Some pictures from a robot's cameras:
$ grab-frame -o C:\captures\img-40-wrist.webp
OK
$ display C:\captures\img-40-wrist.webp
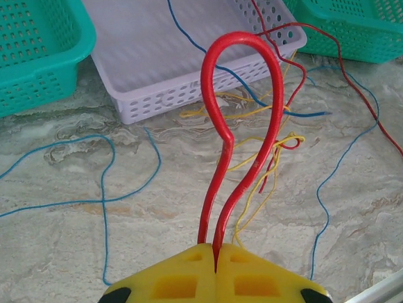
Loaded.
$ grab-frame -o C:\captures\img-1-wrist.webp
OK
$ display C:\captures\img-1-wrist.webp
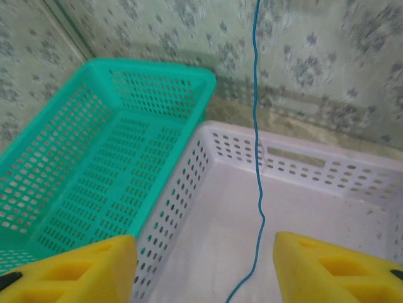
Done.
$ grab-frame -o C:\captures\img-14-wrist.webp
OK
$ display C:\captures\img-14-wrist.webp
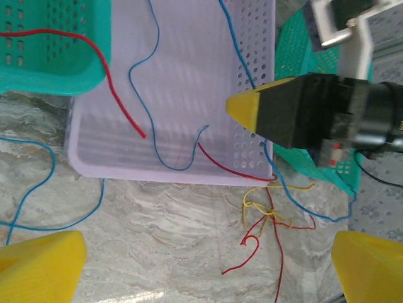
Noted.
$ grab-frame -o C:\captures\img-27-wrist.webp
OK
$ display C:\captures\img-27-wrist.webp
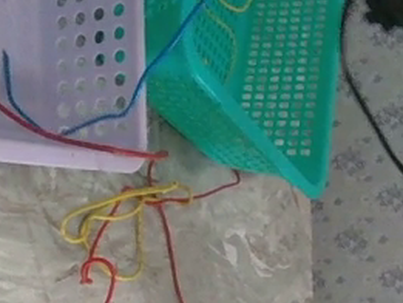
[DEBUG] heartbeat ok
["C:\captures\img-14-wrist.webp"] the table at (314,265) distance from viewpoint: 56.5 cm
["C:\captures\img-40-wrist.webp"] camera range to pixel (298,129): 38.8 cm
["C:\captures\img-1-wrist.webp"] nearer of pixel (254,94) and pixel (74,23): pixel (254,94)
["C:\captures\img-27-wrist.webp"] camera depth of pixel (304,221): 80.7 cm
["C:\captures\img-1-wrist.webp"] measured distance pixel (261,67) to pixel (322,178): 17.3 cm
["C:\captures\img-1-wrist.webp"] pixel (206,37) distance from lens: 36.0 cm
